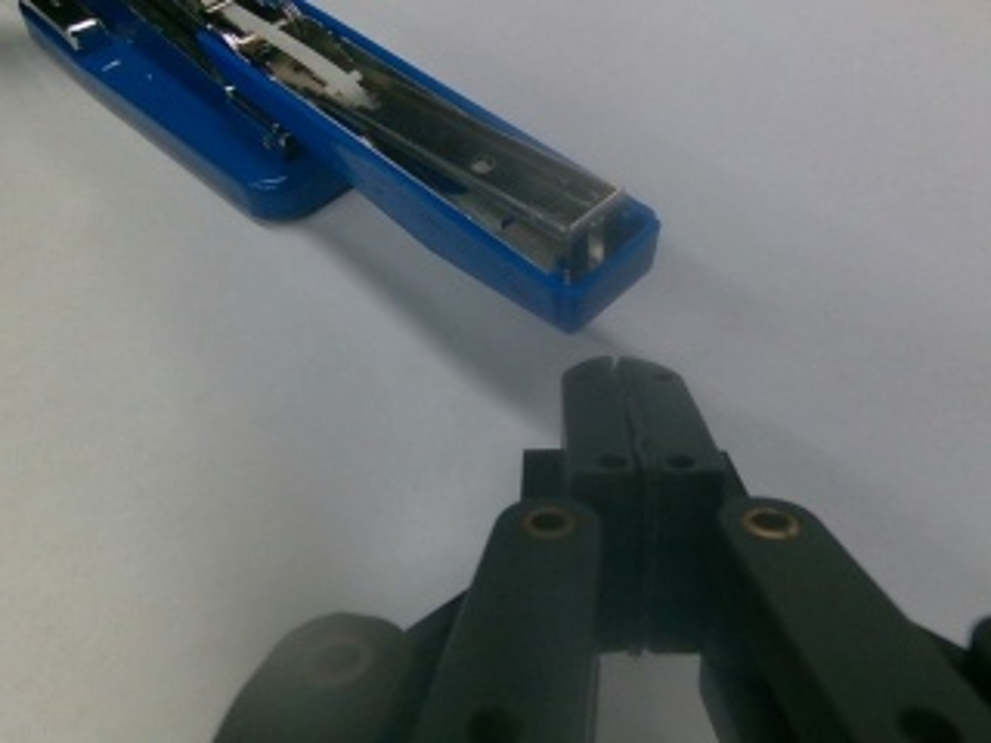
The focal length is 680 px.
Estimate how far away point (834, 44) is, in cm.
20.2
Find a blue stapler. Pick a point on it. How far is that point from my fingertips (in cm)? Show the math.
Where the fingertips would meet: pixel (609, 410), depth ≈ 11.2 cm
Blue stapler: pixel (267, 94), depth ≈ 14.1 cm
Forward = object depth - fingertip depth = 14.1 - 11.2 = 2.9 cm
Right of the fingertips ≈ -7.0 cm
Down from the fingertips ≈ -6.5 cm
Total distance = √(forward² + right² + down²) = √(2.9² + (-7.0)² + (-6.5)²) = 10.0 cm
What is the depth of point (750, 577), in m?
0.06
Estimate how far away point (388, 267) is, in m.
0.15
